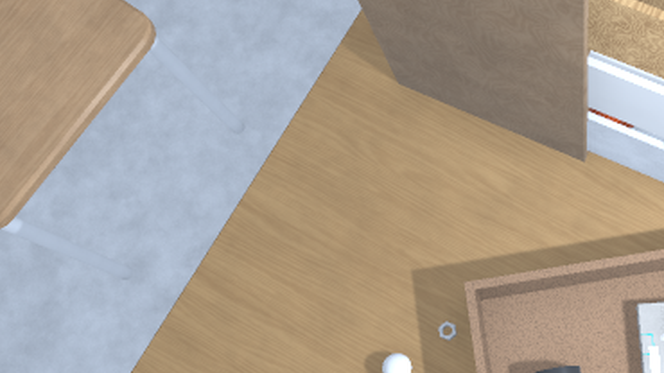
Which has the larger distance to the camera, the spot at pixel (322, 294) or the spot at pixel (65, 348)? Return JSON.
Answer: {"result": "spot at pixel (65, 348)"}
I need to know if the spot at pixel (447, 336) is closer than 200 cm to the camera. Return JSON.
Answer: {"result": true}
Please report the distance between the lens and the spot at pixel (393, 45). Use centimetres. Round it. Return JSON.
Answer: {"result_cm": 109}
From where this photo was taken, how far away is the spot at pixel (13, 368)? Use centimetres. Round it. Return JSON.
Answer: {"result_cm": 204}
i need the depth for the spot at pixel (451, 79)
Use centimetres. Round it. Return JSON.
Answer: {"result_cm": 110}
